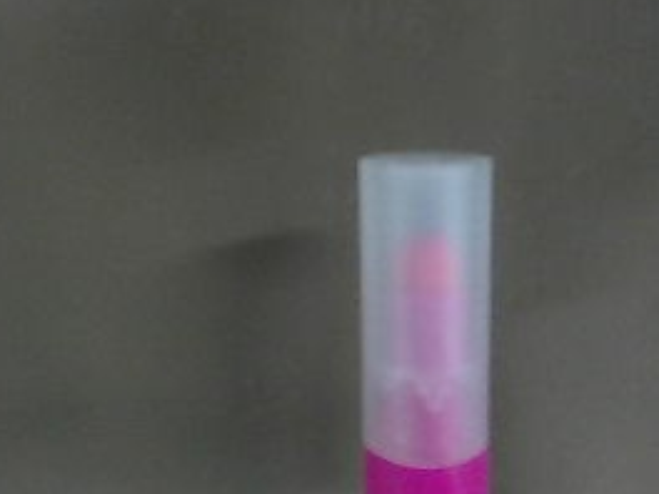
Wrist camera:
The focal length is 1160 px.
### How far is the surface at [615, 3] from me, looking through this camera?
6.6 inches

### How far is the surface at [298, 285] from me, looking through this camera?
7.0 inches

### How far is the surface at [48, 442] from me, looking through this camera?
7.3 inches

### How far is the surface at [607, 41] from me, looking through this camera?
6.7 inches

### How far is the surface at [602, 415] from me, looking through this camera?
7.0 inches

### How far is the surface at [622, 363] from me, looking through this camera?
6.9 inches

